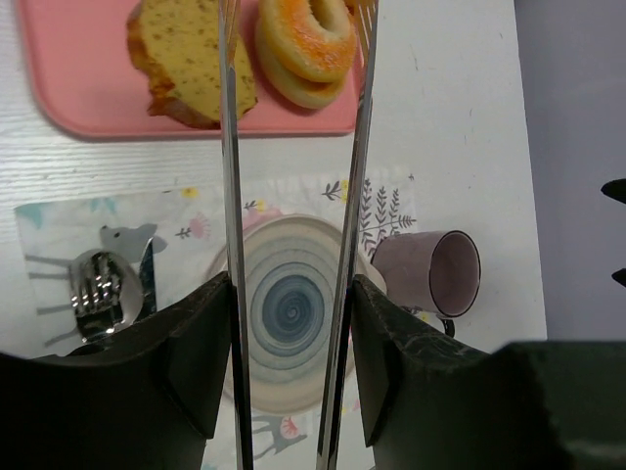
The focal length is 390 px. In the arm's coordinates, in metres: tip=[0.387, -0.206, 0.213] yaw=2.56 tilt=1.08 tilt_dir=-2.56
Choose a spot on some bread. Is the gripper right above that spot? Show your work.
Bread: pixel (172, 33)
Going straight down, the gripper lands at: (156, 271)
Gap right in the image ≈ -0.001 m
Gap up in the image ≈ 0.180 m
Image right, in the arm's axes = (cos(yaw), sin(yaw)) = (cos(2.56), sin(2.56)) = (-0.836, 0.549)
Image up, in the arm's axes = (-sin(yaw), cos(yaw)) = (-0.549, -0.836)
Move = gap right × image right + gap up × image up = -0.001 × (-0.836, 0.549) + 0.180 × (-0.549, -0.836) = (-0.098, -0.151) m
Target = tip + move = (0.387, -0.206) + (-0.098, -0.151) = (0.289, -0.357) m
Distance to move = √((-0.098)² + (-0.151)²) = 0.180 m
Lined up (within 0.02 m)? 0.180 ≥ 0.02, so no
